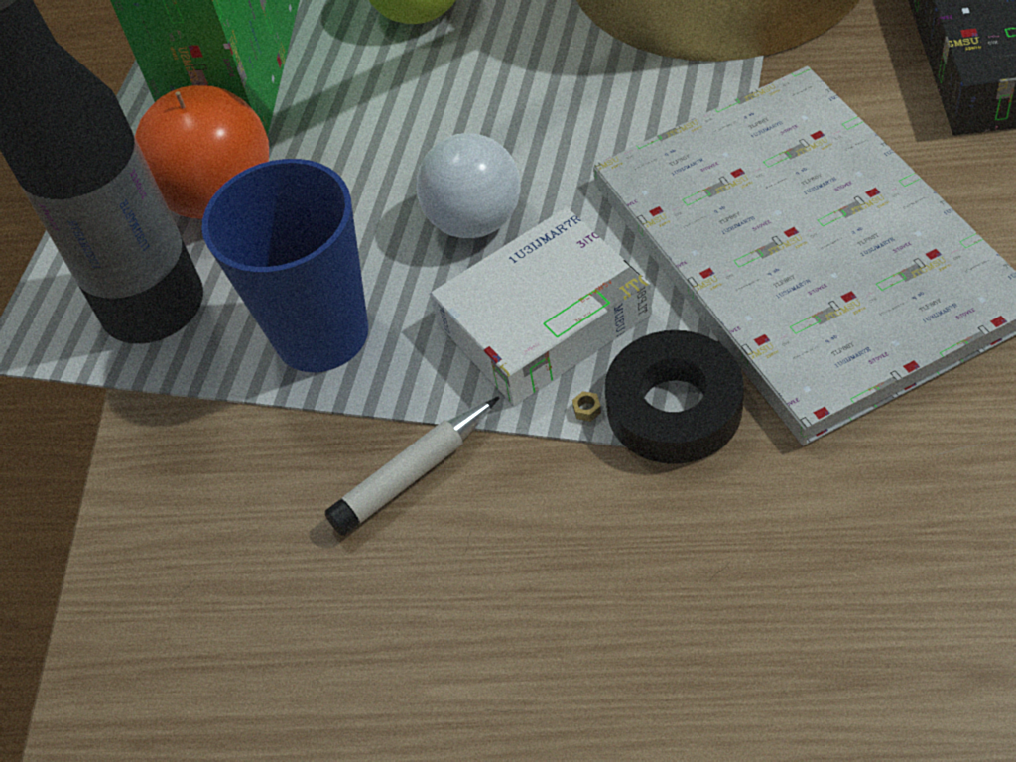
Prompt: How far would I have to move to get from the spot at (x=947, y=49) to the cup at (x=286, y=229) in a straight line? I need it in millimetres. A rough figure will do.
Response: 377

Prompt: For this image, determine the depth of the nut at (x=584, y=400). I need it in millimetres. A rough figure will do.
Response: 700

Prompt: Looking at this photo, what's the depth of the book at (x=812, y=252)? I need it in millimetres. A rough figure will do.
Response: 722

